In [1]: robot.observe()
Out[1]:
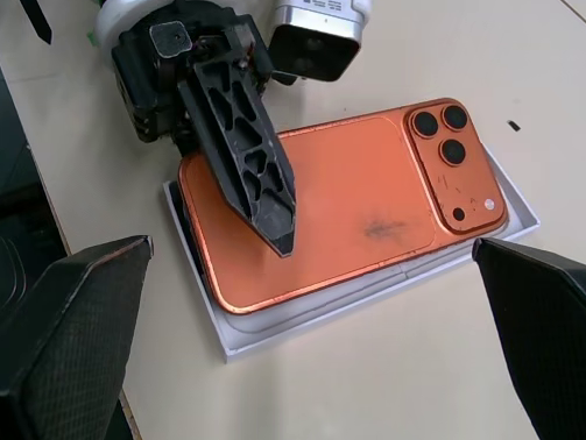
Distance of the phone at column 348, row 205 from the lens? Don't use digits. Twenty-three centimetres.
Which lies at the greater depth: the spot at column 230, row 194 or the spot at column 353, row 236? The spot at column 353, row 236.
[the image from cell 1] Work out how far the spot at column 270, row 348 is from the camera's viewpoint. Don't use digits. Twenty-one centimetres.
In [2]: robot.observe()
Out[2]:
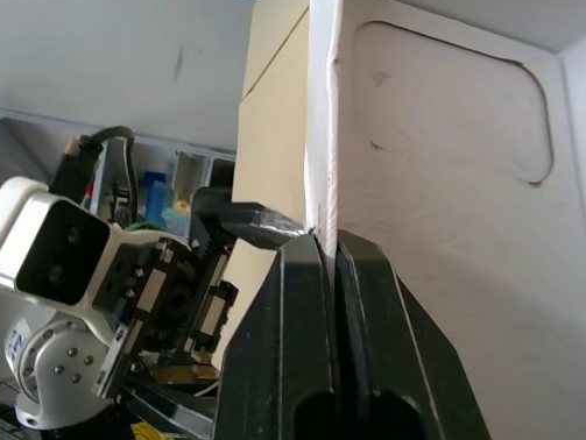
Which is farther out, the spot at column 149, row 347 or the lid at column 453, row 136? The spot at column 149, row 347.
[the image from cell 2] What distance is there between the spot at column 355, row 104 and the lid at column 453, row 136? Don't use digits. Three centimetres.
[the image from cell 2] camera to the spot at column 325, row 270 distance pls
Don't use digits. Seven centimetres.
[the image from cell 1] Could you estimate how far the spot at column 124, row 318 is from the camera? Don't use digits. Eight centimetres.
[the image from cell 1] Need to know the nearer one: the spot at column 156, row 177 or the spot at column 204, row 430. The spot at column 204, row 430.
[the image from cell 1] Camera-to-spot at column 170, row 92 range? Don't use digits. Eighteen centimetres.
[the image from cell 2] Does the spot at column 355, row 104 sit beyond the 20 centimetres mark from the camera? No.
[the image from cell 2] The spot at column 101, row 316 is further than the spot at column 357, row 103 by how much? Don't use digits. Eight centimetres.
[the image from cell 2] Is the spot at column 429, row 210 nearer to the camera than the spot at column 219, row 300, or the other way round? The spot at column 429, row 210.
